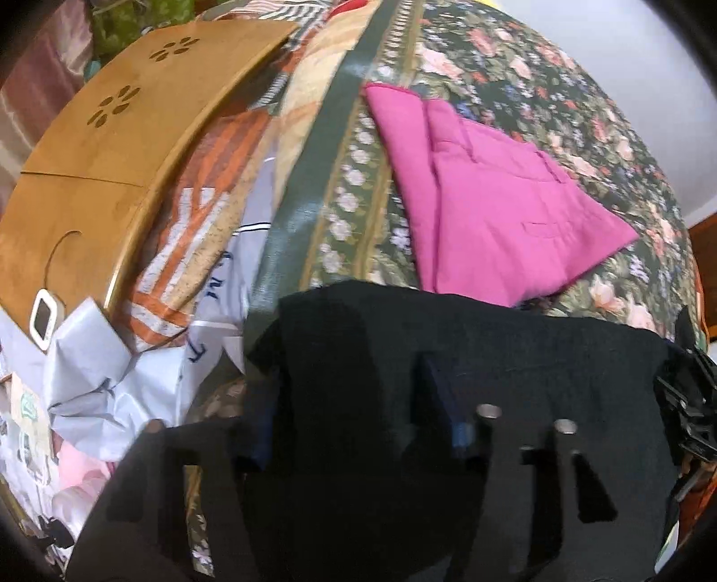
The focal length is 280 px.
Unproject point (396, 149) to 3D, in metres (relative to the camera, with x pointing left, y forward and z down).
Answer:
(-0.024, 0.163, -0.091)

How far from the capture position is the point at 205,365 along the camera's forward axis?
15.9 centimetres

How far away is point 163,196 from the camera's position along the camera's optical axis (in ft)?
0.587

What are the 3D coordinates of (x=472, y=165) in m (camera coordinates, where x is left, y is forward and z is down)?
(-0.083, 0.177, -0.091)

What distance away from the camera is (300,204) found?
144mm

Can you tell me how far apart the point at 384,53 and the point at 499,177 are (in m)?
0.165

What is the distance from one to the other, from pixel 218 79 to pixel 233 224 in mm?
177

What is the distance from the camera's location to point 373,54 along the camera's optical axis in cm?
18.8

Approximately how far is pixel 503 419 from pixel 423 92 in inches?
9.23

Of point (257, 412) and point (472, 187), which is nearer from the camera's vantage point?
point (257, 412)

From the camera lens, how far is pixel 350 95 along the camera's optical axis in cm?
16.9

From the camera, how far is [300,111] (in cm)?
17.6

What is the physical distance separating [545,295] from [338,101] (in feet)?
0.698

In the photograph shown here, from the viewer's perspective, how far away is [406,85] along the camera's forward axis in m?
0.180

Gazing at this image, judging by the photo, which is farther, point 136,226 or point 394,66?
point 394,66

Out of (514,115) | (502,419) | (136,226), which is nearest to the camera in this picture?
(502,419)

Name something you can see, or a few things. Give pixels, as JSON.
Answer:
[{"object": "wooden tray", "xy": [99, 148]}]

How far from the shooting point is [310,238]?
0.141 metres
